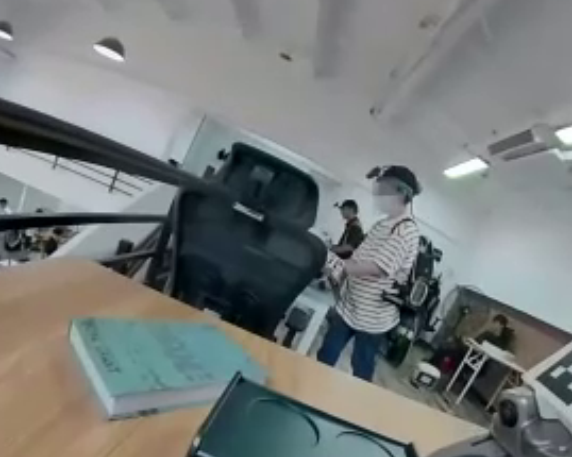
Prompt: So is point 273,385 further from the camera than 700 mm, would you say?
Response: Nope

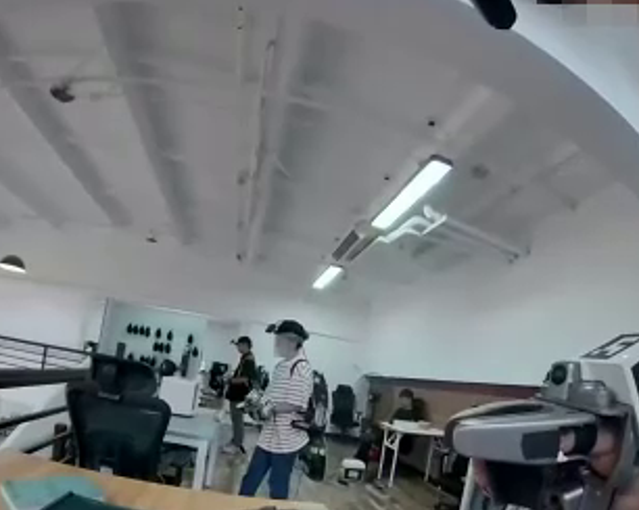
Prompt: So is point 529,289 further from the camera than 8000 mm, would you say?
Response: Nope

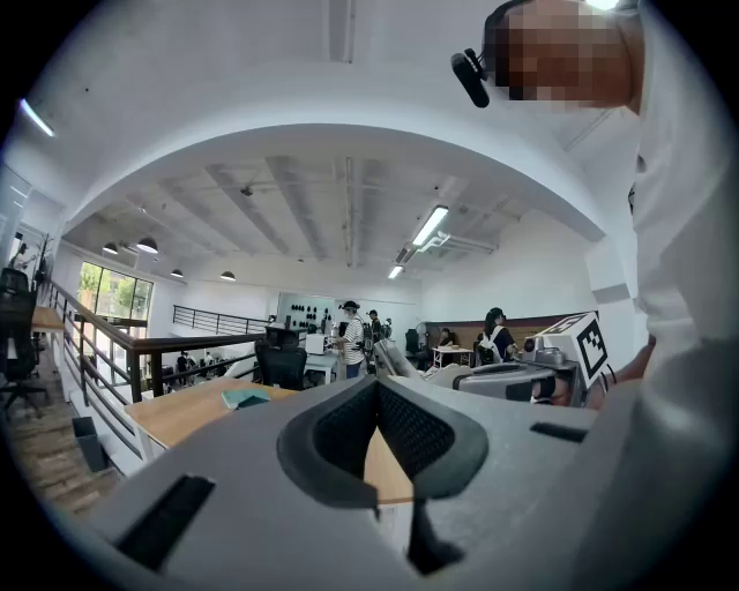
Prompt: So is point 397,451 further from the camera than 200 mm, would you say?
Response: Nope

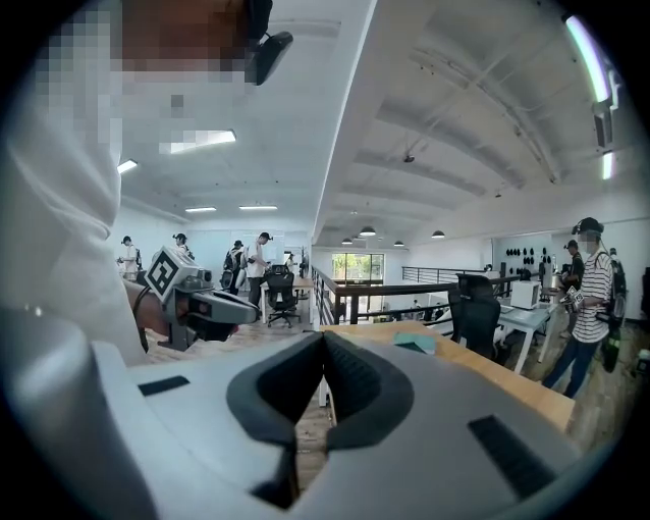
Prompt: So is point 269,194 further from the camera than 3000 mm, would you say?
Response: Yep

